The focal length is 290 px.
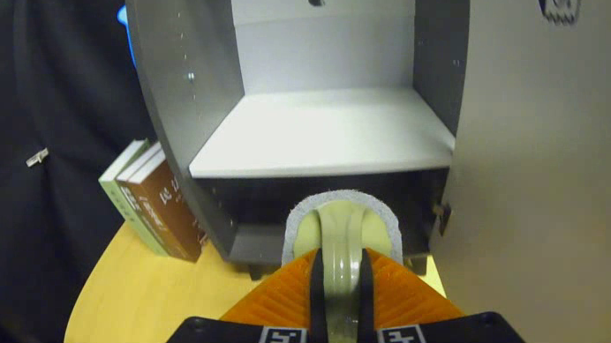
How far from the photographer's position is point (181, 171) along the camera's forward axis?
338 mm

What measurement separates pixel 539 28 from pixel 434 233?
362 millimetres

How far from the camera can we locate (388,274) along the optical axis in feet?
0.41

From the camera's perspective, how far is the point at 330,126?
1.377 ft

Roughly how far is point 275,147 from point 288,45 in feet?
0.85

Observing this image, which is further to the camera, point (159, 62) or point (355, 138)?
point (355, 138)

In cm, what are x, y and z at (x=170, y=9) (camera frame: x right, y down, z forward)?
(-17.0, -20.9, 26.5)

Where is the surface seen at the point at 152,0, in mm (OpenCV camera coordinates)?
(-175, -198, 226)

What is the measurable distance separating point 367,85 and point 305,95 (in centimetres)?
12.8

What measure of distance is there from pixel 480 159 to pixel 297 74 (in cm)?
39.7

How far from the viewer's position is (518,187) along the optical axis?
197 mm

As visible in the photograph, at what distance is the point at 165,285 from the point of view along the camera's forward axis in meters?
0.52

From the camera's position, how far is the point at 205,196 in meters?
0.40

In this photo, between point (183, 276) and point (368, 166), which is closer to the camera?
point (368, 166)

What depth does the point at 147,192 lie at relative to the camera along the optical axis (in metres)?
0.45

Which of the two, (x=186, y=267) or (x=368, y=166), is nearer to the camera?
(x=368, y=166)

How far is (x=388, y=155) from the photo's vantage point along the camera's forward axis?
34.3 centimetres

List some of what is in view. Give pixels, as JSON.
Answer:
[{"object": "slipper", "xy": [342, 229]}]
